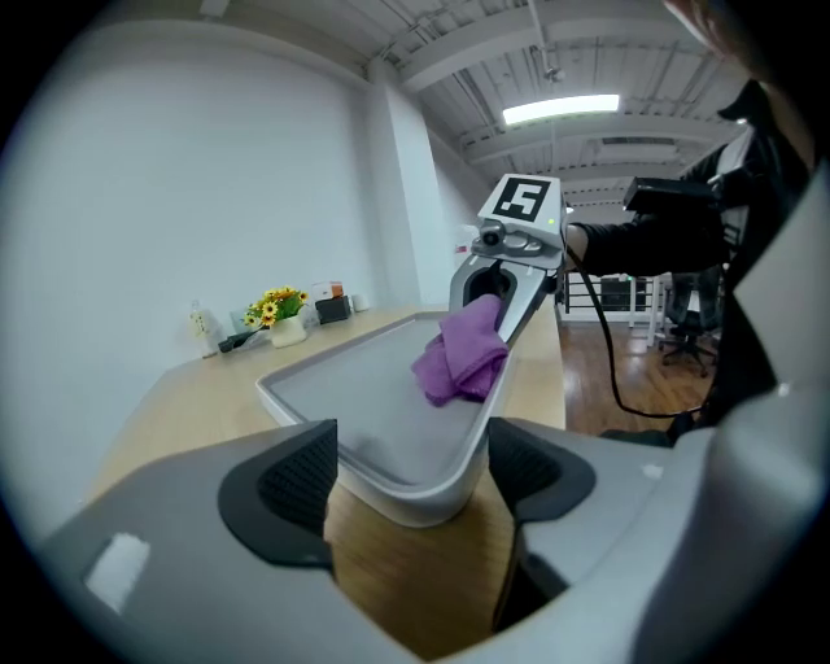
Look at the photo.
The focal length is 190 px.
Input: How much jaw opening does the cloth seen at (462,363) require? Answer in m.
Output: I'd put it at 0.052 m.
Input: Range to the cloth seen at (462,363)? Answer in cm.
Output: The cloth seen at (462,363) sits about 13.2 cm away.
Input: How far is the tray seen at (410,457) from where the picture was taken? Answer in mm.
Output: Depth: 106 mm.
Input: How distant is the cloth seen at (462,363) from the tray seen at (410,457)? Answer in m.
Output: That's roughly 0.069 m.
